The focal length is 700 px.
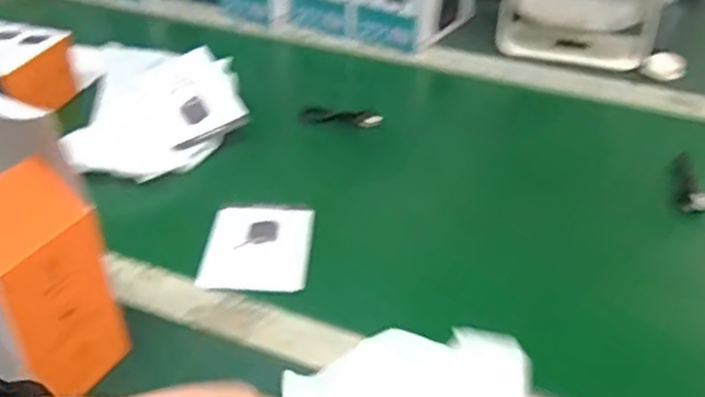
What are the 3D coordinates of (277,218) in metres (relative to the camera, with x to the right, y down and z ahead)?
(-0.059, 0.016, 0.554)

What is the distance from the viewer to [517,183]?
766mm

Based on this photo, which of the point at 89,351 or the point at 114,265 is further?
the point at 114,265

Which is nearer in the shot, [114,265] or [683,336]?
[114,265]

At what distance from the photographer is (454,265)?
2.543ft

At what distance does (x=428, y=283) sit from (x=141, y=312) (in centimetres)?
39.3

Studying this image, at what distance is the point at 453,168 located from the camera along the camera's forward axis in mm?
784

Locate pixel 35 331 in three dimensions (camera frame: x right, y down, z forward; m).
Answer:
(-0.161, 0.068, 0.356)

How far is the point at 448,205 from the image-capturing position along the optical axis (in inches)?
30.81

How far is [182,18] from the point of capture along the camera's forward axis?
0.926 m

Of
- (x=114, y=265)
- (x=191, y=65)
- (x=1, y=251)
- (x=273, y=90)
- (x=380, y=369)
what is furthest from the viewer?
(x=273, y=90)

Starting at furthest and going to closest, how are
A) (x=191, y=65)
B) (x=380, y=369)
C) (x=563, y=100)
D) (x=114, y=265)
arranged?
(x=563, y=100)
(x=191, y=65)
(x=114, y=265)
(x=380, y=369)

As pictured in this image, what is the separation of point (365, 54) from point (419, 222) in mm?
208

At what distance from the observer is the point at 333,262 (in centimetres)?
78.7

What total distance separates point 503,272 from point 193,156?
359 millimetres

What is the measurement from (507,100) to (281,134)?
10.34 inches

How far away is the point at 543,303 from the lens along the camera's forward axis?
2.454 ft

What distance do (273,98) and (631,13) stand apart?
0.412m

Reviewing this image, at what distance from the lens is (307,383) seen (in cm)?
39.7

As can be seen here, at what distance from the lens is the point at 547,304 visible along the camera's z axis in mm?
746

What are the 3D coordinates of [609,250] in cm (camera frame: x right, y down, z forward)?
(26.9, 5.4, 73.2)

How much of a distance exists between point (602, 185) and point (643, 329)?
0.497 ft
